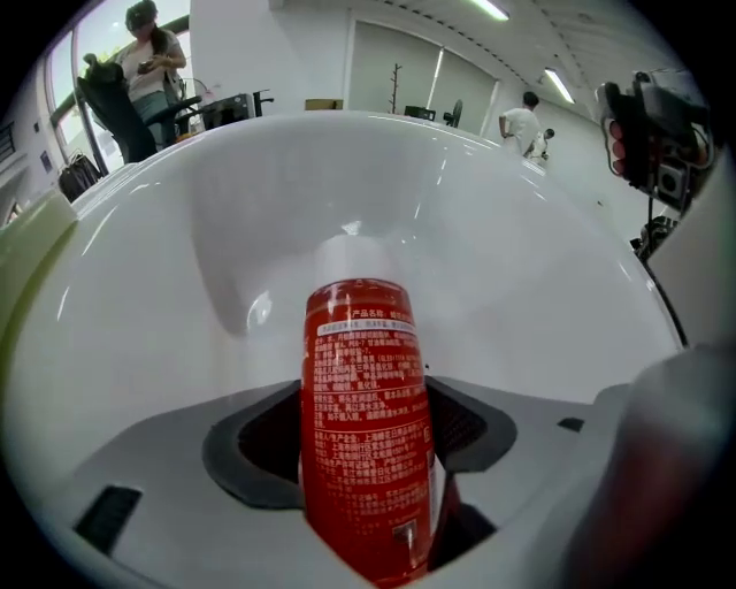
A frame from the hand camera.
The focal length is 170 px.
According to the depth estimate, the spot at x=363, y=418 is 2.2 inches from the camera.
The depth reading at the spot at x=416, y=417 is 2.4 inches.
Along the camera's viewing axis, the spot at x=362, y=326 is 2.5 inches out.
